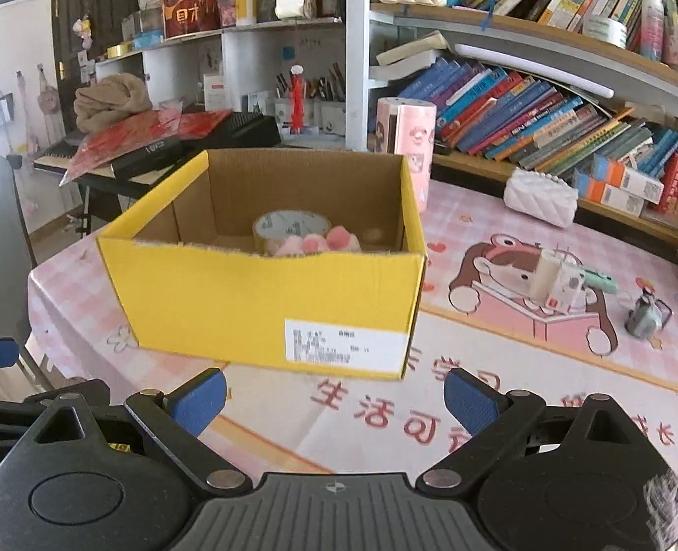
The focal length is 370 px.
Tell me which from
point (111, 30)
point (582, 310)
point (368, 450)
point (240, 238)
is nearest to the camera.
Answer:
point (368, 450)

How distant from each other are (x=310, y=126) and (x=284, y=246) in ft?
2.054

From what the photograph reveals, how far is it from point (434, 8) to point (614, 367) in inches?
23.67

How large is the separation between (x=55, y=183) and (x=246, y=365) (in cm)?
261.1

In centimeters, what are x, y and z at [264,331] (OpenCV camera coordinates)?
(-5.4, 4.0, 26.1)

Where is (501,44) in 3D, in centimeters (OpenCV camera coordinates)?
(32.2, -45.8, 56.9)

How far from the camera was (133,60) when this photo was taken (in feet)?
3.402

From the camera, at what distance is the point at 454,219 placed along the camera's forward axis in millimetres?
515

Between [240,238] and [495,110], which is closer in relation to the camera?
[240,238]

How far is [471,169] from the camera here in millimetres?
627

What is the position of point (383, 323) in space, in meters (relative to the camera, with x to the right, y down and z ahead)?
(0.030, 0.032, 0.245)

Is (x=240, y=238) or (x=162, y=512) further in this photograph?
(x=240, y=238)

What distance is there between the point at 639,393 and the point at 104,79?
1.507m

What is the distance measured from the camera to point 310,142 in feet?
2.704

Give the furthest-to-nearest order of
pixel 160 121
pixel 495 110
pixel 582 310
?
pixel 160 121 → pixel 495 110 → pixel 582 310

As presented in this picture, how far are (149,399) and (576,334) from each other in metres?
0.381

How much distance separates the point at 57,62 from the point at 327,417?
2.712 metres

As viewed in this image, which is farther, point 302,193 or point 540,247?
point 540,247

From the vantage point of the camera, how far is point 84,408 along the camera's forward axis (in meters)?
0.069

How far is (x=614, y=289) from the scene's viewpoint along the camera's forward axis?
373 millimetres

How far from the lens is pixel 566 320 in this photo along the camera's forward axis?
33.8cm

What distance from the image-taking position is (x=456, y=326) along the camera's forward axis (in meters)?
0.332

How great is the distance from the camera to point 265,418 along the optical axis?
248mm
